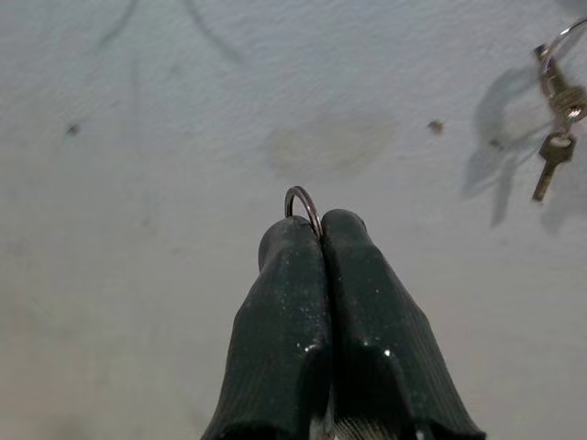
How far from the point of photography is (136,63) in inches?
9.13

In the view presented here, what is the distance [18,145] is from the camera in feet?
0.94

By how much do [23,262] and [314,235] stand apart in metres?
0.37

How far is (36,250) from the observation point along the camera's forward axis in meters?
0.34

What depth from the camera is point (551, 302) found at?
23.8 centimetres

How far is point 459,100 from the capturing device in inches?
7.81

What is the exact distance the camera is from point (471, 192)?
0.22 metres

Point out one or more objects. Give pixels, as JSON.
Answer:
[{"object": "key ring", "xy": [303, 204]}]

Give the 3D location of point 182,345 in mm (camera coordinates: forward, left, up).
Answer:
(350, 104, -123)

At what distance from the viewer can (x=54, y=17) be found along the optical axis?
23.1 cm

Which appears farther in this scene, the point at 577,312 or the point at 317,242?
the point at 577,312

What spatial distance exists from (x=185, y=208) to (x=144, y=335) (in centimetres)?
16.0

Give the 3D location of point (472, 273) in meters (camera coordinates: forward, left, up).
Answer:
(0.243, -0.118, -0.039)

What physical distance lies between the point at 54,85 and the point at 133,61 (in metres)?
0.07

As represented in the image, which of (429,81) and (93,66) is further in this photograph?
(93,66)

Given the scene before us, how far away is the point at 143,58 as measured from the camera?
22.9cm

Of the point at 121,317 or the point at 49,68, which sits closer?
the point at 49,68

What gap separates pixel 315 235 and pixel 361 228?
0.01 metres
